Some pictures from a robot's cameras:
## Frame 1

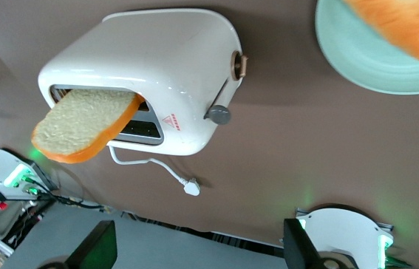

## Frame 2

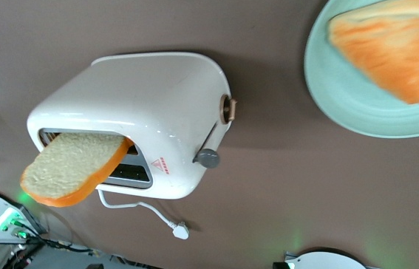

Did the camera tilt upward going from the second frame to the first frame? no
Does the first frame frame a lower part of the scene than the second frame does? yes
